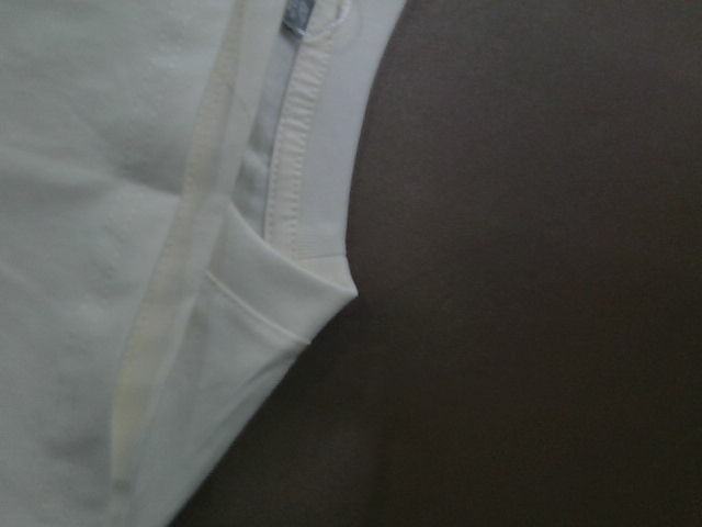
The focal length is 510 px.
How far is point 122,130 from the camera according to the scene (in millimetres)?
158

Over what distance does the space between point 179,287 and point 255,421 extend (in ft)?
0.17

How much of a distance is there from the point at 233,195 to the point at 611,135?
0.503ft

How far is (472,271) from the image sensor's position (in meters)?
0.19

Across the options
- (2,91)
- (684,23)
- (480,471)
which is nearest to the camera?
(2,91)

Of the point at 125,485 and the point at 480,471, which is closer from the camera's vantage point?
the point at 125,485

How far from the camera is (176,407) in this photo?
16.1 cm

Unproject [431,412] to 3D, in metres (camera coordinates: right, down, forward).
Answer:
(0.029, 0.055, 0.185)

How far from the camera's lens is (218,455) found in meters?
0.17

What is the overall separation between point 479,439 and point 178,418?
0.11 meters

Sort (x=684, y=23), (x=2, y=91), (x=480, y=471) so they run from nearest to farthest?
(x=2, y=91), (x=480, y=471), (x=684, y=23)

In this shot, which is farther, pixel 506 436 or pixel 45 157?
pixel 506 436

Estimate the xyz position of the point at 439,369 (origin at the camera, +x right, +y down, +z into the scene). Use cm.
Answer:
(3.2, 3.9, 18.6)

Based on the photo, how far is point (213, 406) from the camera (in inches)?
6.46

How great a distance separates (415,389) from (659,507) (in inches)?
4.88

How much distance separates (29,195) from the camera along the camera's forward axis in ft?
0.50

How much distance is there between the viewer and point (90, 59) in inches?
6.12

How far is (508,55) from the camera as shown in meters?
0.19

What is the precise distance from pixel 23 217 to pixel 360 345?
0.369 feet

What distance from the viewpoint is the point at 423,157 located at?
0.18 meters

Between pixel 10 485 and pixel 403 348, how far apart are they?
12.9cm

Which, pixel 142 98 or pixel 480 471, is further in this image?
pixel 480 471

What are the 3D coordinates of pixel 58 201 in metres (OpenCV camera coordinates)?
(-0.089, -0.018, 0.153)
